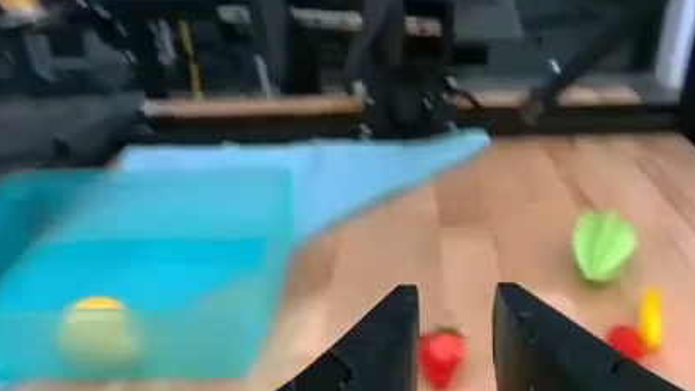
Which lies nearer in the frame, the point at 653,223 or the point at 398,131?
the point at 653,223

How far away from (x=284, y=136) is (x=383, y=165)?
0.15 m

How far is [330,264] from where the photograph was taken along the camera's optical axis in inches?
18.59

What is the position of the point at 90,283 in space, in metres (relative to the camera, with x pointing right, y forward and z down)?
(-0.209, 0.473, 0.072)

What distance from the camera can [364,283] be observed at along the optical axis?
0.44m

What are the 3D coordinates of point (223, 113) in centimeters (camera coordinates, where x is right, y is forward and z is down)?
(-16.6, 77.4, -11.1)

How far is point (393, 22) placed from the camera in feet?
1.36

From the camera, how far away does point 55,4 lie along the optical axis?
6.309ft

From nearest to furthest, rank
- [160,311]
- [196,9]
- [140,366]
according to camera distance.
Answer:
[160,311] → [140,366] → [196,9]

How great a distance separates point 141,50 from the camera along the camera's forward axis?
2.20 meters

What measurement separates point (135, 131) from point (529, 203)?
0.49 meters

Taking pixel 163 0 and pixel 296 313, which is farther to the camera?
pixel 163 0

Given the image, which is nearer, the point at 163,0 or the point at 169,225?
the point at 169,225

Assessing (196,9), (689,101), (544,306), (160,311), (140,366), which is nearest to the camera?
(544,306)

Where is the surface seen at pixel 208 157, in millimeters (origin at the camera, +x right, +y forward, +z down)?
(-161, 669, -44)

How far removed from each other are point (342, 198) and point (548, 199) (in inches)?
8.15

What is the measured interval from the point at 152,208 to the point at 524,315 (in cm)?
47.6

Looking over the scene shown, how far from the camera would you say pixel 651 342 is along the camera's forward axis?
1.133ft

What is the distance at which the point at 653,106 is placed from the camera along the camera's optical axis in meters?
0.69

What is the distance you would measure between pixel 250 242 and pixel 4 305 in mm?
192

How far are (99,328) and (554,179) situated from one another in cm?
44.5

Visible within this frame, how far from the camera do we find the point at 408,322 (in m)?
0.09

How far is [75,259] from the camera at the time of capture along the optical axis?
0.50 m
